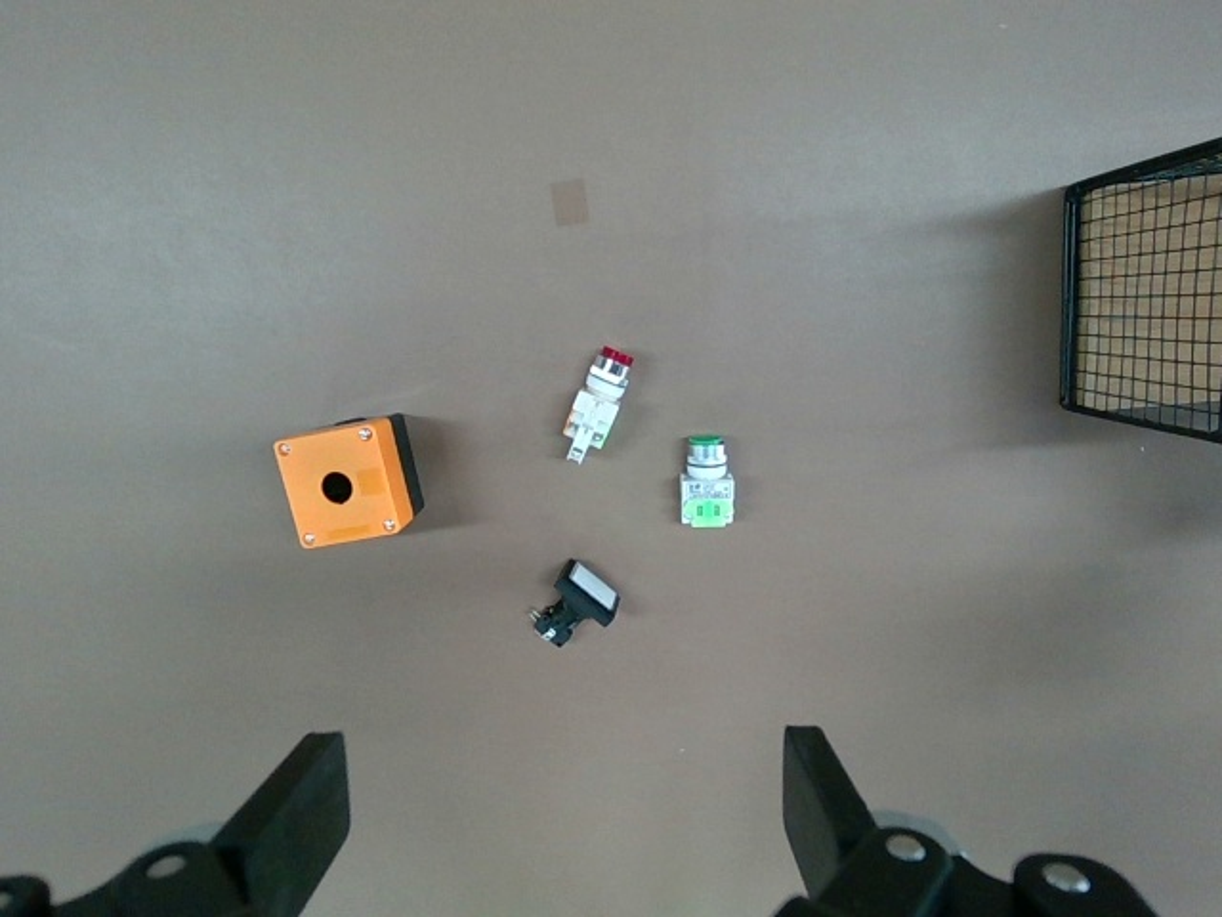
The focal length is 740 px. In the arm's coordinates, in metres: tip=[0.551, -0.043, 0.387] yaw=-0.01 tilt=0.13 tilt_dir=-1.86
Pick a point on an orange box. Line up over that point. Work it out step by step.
Orange box: at (350, 476)
Going straight down, the gripper lands at: (622, 436)
Error right in the picture: about -0.183 m
Error up in the picture: about -0.014 m
Picture right, in the arm's axes = (cos(yaw), sin(yaw)) = (cos(-0.01), sin(-0.01)) = (1.000, -0.010)
Picture up, in the arm's axes = (-sin(yaw), cos(yaw)) = (0.010, 1.000)
Move = error right * picture right + error up * picture up = -0.183 * (1.000, -0.010) + (-0.014) * (0.010, 1.000) = (-0.183, -0.012) m
Target = tip + move = (0.551, -0.043) + (-0.183, -0.012) = (0.368, -0.055) m
Distance to move = sqrt((-0.183)^2 + (-0.012)^2) = 0.183 m
Lined up to begin with (within 0.02 m)? 0.183 >= 0.02, so no
